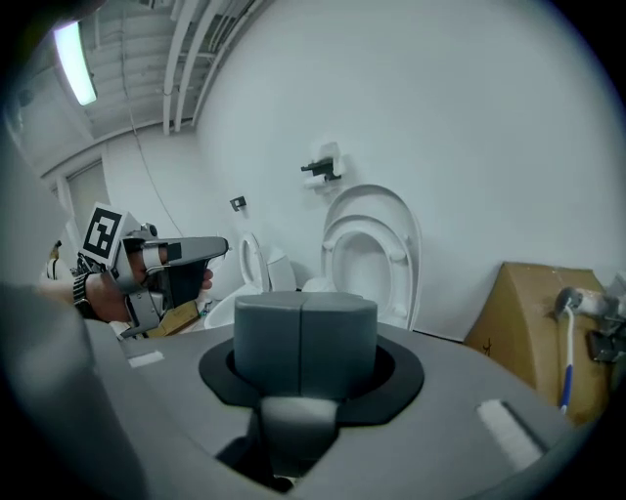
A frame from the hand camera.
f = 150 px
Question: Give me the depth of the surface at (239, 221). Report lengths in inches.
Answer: 66.7 in.

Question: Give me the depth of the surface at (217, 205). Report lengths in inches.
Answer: 80.4 in.

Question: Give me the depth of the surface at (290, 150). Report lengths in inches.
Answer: 31.0 in.

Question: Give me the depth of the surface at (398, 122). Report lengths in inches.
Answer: 16.1 in.

